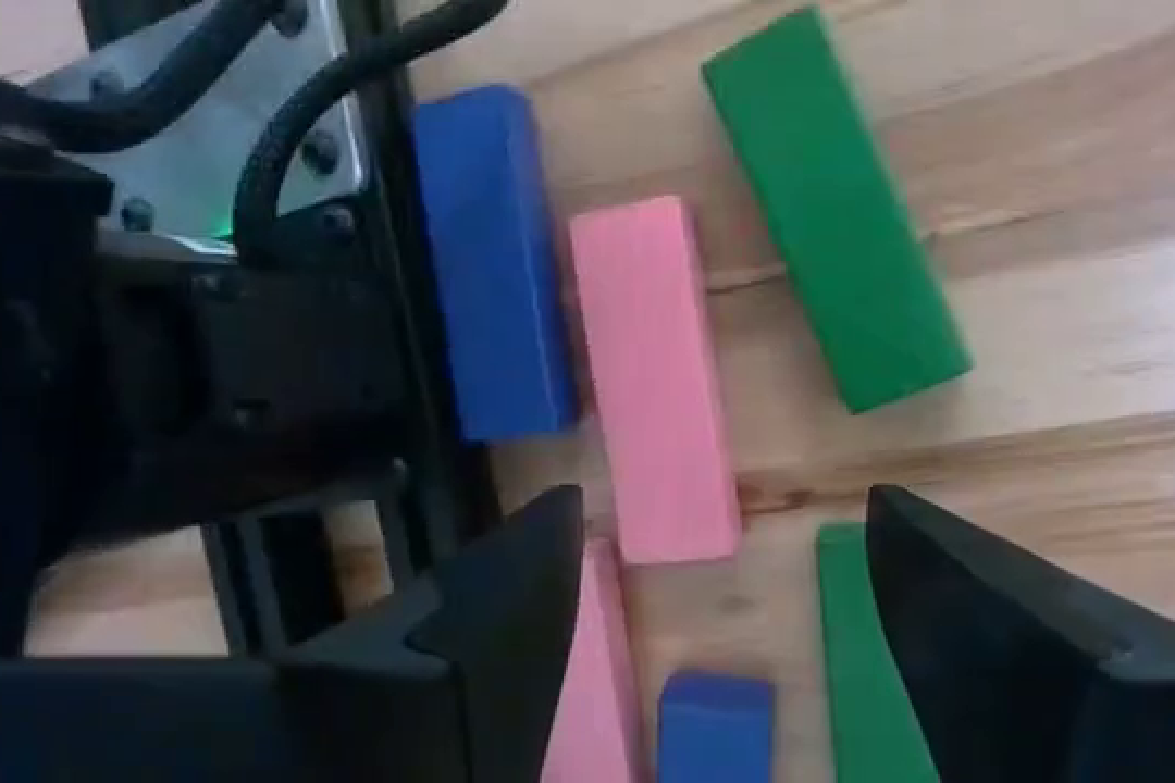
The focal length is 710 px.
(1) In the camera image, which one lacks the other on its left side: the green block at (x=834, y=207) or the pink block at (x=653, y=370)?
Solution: The pink block
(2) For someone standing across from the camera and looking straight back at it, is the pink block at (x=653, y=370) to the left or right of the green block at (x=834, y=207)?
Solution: Right
